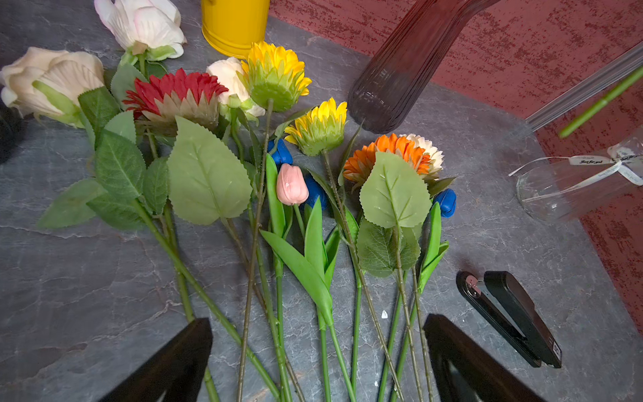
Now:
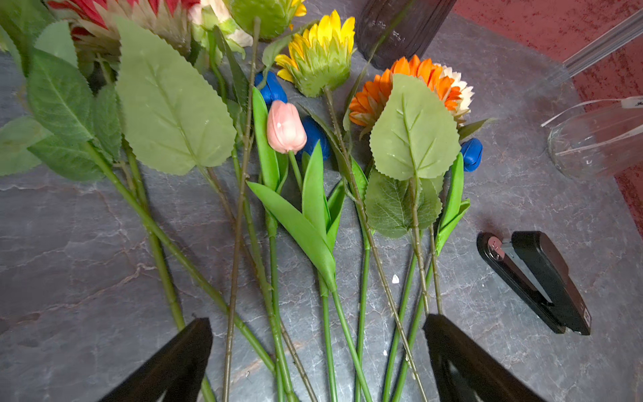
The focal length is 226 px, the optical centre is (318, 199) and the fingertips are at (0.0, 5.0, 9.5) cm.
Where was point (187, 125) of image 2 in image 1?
[215, 186]
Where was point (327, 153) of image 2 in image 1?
[325, 204]
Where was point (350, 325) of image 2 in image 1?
[344, 357]
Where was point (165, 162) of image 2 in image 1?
[195, 215]
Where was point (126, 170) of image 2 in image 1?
[163, 220]
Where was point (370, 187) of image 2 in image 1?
[361, 232]
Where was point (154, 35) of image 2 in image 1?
[201, 126]
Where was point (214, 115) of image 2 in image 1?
[236, 178]
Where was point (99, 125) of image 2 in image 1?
[148, 187]
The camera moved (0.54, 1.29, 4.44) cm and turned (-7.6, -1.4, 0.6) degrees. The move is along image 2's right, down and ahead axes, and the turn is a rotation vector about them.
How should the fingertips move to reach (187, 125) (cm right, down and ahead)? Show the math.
Match in image 1: (215, 186)
Lens distortion: small
With the camera's turn undone = (215, 186) rotated by (7.6, 1.4, -0.6) degrees = (220, 157)
Disparity in x = 220 − 187 = 33 px
Pixels from centre = 220 − 318 = -98 px
Depth = (focal length × move right − pixels from centre × move ahead) / disparity = (226 × 0.54 − (-98) × 4.44) / 33 = (122.04 − (-435.12)) / 33 = 557.16 / 33 = 16.9 cm
Right of the camera ≈ -9.8 cm
Down from the camera ≈ -5.2 cm
From the fingertips = (right, down, depth) − fingertips = (-9.8, -5.2, 16.9) − (0.0, 5.0, 9.5) = (-9.8, -10.2, 7.4) cm
Would closing now pinch that exact spot? no
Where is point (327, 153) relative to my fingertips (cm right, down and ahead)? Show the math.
Match in image 1: (325, 204)
Lens distortion: small, but non-square pixels can throw off triangulation
Estimated depth ≈ 22.6 cm
Right of the camera ≈ 0.9 cm
Down from the camera ≈ -4.3 cm
From the fingertips = (right, down, depth) − fingertips = (0.9, -4.3, 22.6) − (0.0, 5.0, 9.5) = (0.9, -9.3, 13.1) cm
Would closing now pinch that exact spot? no
